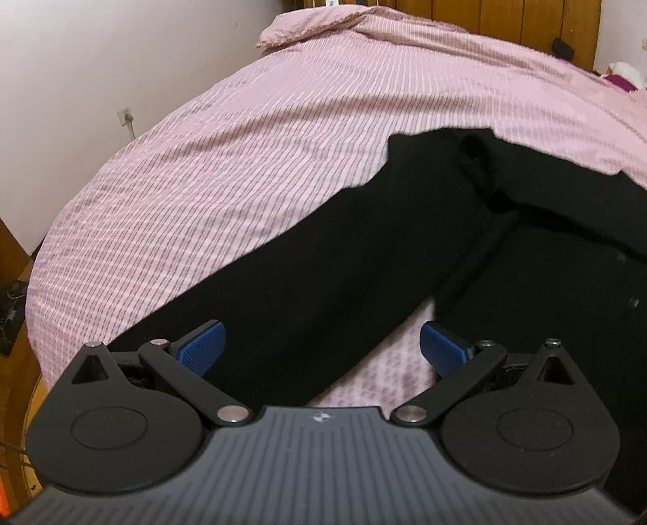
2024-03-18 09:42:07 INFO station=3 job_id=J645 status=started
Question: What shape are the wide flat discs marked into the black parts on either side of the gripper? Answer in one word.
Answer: Round

Question: Measure how far point column 470, row 216 and the pink checked bedcover at column 242, row 153 are from each other.
Answer: 0.272 metres

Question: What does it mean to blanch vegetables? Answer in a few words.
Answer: Boil briefly, then cool in ice water

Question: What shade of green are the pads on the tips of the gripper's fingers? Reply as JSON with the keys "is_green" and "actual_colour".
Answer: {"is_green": false, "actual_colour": "blue"}

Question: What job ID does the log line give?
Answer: The job ID is J645.

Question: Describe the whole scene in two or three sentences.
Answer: A black garment with a long sleeve is spread out on a bed with a pink patterned cover. A gripper reaches in from the bottom of the view, and there is a pale wall and a wooden headboard behind the bed.

